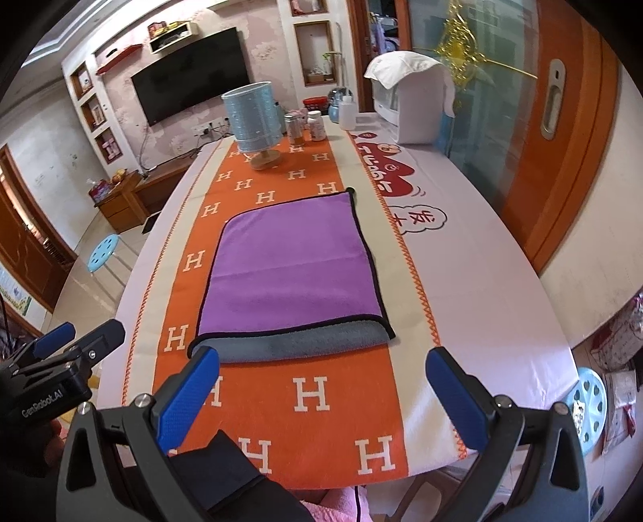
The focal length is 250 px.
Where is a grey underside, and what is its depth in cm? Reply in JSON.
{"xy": [329, 339], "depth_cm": 31.3}
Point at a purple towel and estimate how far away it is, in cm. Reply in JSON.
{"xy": [293, 288], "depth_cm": 38.3}
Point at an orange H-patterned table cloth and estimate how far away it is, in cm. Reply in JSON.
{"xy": [360, 415], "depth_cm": 26.2}
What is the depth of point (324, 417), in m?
0.266
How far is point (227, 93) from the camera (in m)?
0.496
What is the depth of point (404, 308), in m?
0.342
